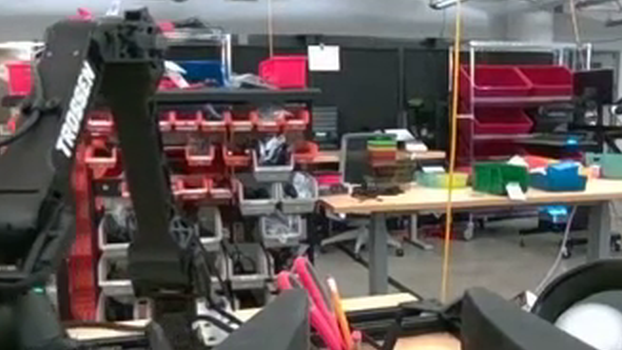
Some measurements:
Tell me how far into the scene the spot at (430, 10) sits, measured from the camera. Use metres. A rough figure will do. That's 5.49 m.
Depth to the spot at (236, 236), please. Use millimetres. Around 2393 mm.
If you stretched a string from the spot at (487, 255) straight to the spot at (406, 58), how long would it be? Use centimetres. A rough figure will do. My estimate is 179 cm.
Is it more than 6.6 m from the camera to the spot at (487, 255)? nope
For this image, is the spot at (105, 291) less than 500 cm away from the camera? yep
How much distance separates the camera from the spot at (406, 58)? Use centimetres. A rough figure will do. 507 cm from the camera.
